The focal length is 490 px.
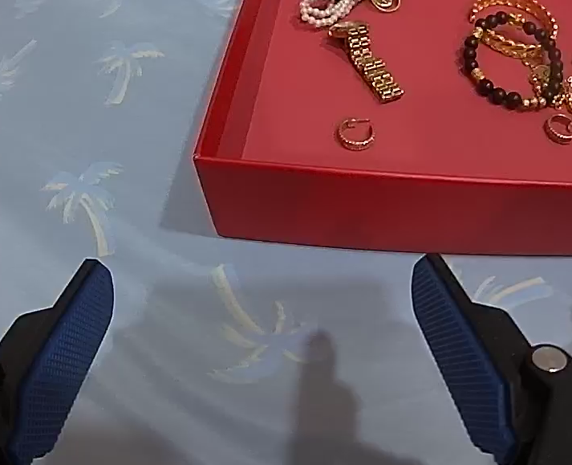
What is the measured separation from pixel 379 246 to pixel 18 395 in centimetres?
14.3

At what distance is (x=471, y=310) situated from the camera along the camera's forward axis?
0.302ft

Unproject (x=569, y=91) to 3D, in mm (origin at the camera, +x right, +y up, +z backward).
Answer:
(154, 67, -226)

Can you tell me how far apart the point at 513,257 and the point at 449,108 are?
0.085 meters

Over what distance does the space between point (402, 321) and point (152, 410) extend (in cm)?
9.3

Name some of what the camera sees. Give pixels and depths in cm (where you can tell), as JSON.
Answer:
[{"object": "gold watch band", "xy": [369, 66]}, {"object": "dark bead bracelet", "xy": [484, 83]}, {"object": "red open box", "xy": [468, 218], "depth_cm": 16.4}]

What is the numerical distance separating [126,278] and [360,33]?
166 mm

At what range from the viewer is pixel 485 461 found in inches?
5.69

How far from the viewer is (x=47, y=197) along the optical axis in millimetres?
209

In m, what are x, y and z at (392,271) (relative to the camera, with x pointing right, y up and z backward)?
(0.040, -0.016, -0.186)

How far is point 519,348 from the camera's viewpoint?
8.1cm

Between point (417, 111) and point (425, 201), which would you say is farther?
point (417, 111)

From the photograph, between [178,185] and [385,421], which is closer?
[385,421]

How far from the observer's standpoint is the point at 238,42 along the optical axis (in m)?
0.197

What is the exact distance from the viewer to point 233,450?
0.152 m

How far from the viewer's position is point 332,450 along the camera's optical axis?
0.497ft

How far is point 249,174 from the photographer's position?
6.20 inches

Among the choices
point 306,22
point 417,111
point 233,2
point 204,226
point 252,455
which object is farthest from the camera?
point 233,2
